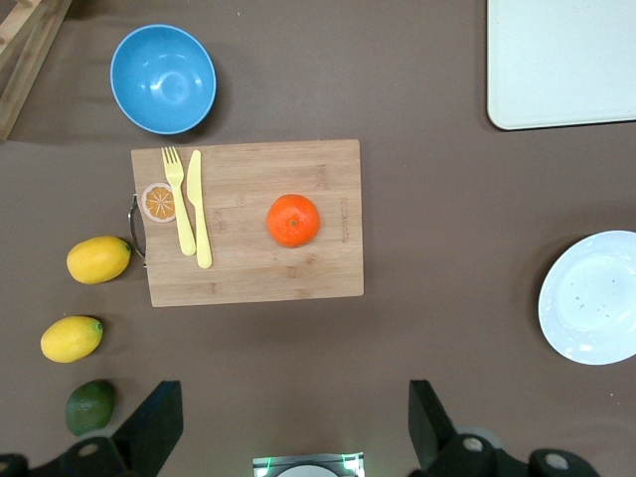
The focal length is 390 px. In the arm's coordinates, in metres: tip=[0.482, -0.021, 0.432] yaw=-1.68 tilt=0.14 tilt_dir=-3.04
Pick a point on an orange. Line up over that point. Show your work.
Orange: pixel (292, 216)
Where the gripper would land: (305, 229)
Error right in the image ≈ -0.017 m
Error up in the image ≈ 0.018 m
Image right, in the arm's axes = (cos(yaw), sin(yaw)) = (cos(-1.68), sin(-1.68)) = (-0.109, -0.994)
Image up, in the arm's axes = (-sin(yaw), cos(yaw)) = (0.994, -0.109)
Move = error right · image right + error up · image up = -0.017 · (-0.109, -0.994) + 0.018 · (0.994, -0.109) = (0.020, 0.015) m
New position = tip + move = (0.482, -0.021) + (0.020, 0.015) = (0.502, -0.006) m
Distance to move = √(0.020² + 0.015²) = 0.025 m
Lined up already (within 0.02 m)? 0.025 ≥ 0.02, so no
